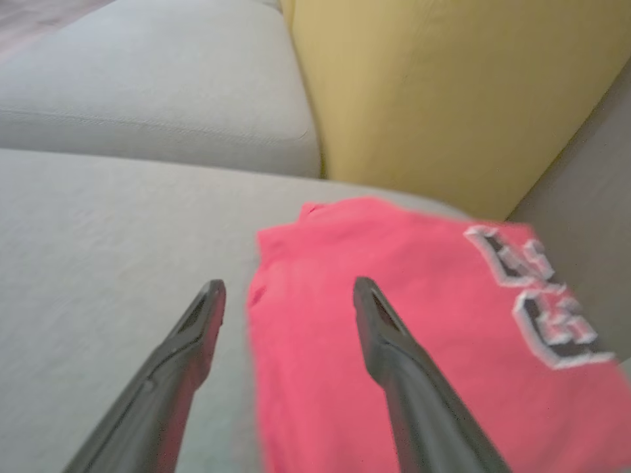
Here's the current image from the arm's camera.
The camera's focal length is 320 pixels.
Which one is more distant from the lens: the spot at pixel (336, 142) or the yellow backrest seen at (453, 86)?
the spot at pixel (336, 142)
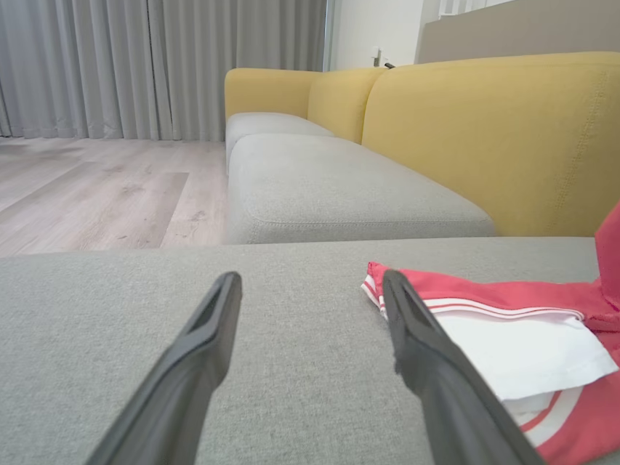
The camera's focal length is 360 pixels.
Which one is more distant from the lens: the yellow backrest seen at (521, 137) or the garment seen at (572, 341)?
the yellow backrest
